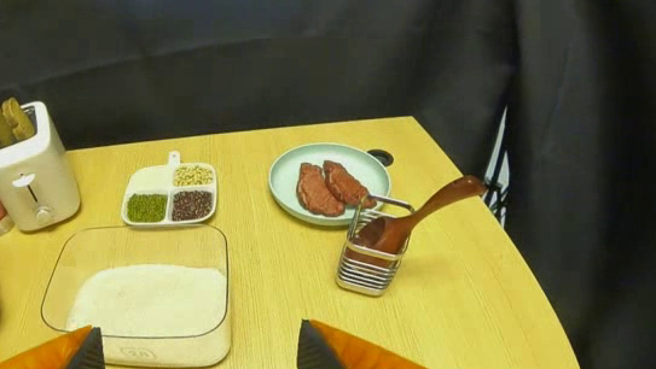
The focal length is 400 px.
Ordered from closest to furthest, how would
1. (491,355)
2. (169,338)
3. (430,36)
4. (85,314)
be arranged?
(169,338)
(85,314)
(491,355)
(430,36)

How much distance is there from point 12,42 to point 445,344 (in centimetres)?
93.9

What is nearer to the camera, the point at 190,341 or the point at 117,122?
the point at 190,341

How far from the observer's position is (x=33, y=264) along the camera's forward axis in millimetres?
450

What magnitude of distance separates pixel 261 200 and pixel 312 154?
14.4 cm

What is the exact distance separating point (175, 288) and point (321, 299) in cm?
18.4

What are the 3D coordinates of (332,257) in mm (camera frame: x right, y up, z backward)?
(10, -113, -537)

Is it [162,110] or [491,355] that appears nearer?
[491,355]

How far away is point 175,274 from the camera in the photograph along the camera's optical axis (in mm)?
459

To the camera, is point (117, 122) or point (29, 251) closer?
point (29, 251)

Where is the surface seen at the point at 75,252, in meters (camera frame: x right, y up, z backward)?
(-0.294, -0.098, -0.391)

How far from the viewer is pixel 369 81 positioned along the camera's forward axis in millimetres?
909

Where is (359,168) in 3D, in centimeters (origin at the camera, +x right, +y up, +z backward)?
(5.6, 3.1, -68.4)

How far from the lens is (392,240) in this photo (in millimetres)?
445

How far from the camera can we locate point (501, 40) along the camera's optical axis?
2.759 feet

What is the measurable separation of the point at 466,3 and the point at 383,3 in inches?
8.84

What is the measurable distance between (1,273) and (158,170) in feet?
1.11

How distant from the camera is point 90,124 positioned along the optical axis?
72.1 centimetres

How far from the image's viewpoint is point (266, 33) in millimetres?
760

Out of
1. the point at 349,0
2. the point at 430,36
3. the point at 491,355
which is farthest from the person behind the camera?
the point at 430,36

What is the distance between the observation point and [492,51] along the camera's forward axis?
86.8 cm

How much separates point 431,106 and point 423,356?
0.71m

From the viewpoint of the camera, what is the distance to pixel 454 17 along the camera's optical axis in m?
0.84
